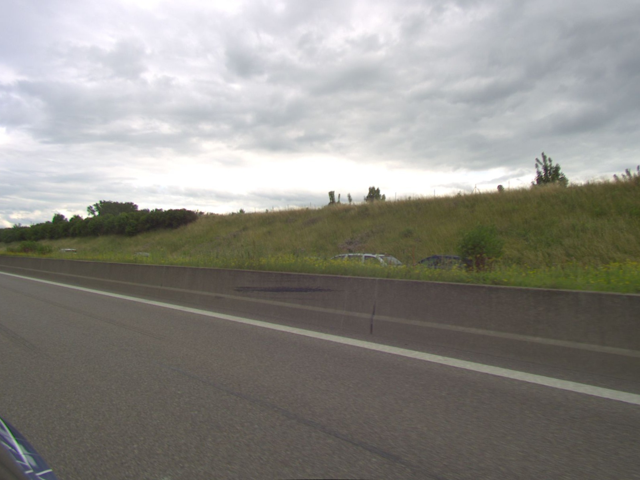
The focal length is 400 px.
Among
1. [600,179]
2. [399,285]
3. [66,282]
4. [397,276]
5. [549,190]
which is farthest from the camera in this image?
[549,190]

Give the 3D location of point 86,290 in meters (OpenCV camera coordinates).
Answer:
(-8.24, 1.73, 14.29)

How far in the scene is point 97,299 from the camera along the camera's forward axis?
11723mm

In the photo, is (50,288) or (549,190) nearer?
(50,288)

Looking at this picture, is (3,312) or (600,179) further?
(600,179)

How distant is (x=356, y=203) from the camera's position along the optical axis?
57.1 metres

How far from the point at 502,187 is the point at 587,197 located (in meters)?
8.86

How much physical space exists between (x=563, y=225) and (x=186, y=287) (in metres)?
33.5

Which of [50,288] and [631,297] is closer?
[631,297]

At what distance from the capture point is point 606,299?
15.0 ft

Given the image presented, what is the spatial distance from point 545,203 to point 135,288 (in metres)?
37.7

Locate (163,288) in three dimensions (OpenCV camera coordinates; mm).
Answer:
(-4530, 1353, 11629)

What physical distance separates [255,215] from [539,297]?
69.8m

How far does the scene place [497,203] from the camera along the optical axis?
136 ft

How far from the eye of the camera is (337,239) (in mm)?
50165

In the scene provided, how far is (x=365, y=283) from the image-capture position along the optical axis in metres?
6.86

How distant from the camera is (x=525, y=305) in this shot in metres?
5.12

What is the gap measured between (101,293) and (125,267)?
1.09m

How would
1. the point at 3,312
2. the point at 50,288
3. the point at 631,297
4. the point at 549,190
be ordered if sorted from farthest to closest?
the point at 549,190 > the point at 50,288 > the point at 3,312 > the point at 631,297

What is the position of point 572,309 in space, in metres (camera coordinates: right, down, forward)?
(3.03, 0.81, 4.73)

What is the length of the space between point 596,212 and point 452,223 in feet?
41.9

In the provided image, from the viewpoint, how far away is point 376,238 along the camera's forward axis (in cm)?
4607

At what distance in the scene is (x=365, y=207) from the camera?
54934mm
